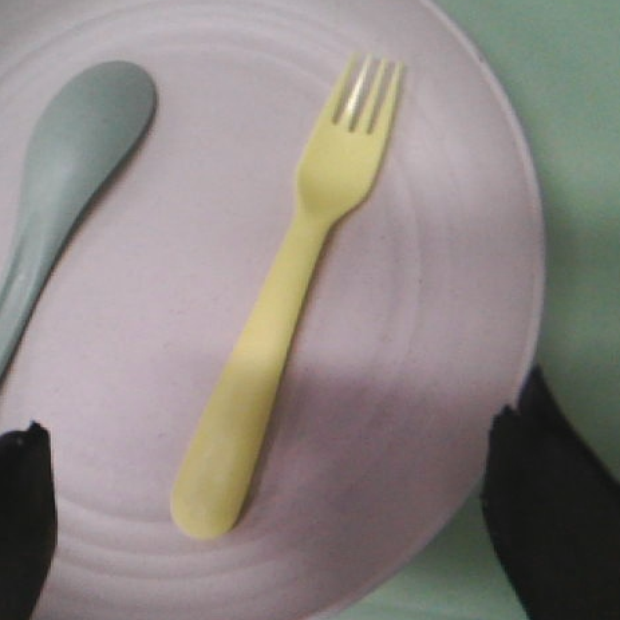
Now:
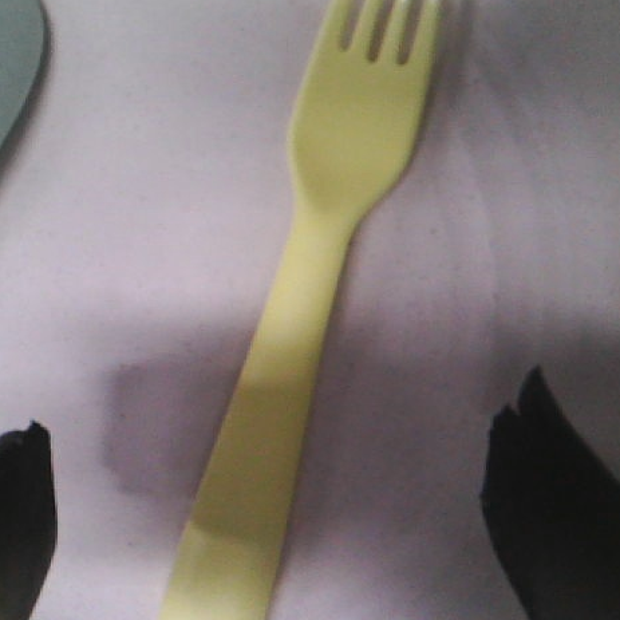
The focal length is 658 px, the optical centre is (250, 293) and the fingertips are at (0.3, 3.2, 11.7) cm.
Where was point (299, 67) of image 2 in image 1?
[307, 133]
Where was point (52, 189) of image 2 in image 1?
[143, 195]
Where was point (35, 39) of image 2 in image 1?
[149, 103]
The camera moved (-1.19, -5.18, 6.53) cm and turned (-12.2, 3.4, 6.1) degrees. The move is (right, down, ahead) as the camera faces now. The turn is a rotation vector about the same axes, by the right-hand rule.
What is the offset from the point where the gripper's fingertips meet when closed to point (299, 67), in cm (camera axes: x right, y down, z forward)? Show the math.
In image 1: (307, 133)
Lens distortion: small
Corrected for the turn = (307, 133) rotated by (12.2, -3.4, -6.1) degrees = (244, -29)
Parallax in y = -29 - 67 = -96 px
Pixels from centre = -29 - 293 = -322 px
Depth = (focal length * move down - pixels from centre * move ahead) / parallax = (658 * (-5.18) - (-322) * 6.53) / (-96) = (-3408.44 - (-2102.66)) / (-96) = -1305.78 / (-96) = 13.6 cm
Right of the camera = (x - centre x) * depth / focal length = (299 - 250) * 13.6 / 658 = 1.0 cm
Down from the camera = (y - centre y) * depth / focal length = (67 - 293) * 13.6 / 658 = -4.7 cm
Offset = (right, down, depth) - fingertips = (1.0, -4.7, 13.6) - (0.3, 3.2, 11.7) = (0.7, -7.9, 1.9) cm
Between the fingers? no
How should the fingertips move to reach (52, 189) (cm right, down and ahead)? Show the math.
In image 1: (143, 195)
Lens distortion: small
Corrected for the turn = (143, 195) rotated by (12.2, -3.4, -6.1) degrees = (77, 58)
Parallax in y = 58 - 189 = -131 px
Pixels from centre = 58 - 293 = -235 px
Depth = (focal length * move down - pixels from centre * move ahead) / parallax = (658 * (-5.18) - (-235) * 6.53) / (-131) = (-3408.44 - (-1534.55)) / (-131) = -1873.89 / (-131) = 14.3 cm
Right of the camera = (x - centre x) * depth / focal length = (52 - 250) * 14.3 / 658 = -4.3 cm
Down from the camera = (y - centre y) * depth / focal length = (189 - 293) * 14.3 / 658 = -2.3 cm
Offset = (right, down, depth) - fingertips = (-4.3, -2.3, 14.3) - (0.3, 3.2, 11.7) = (-4.6, -5.5, 2.6) cm
Between the fingers? no
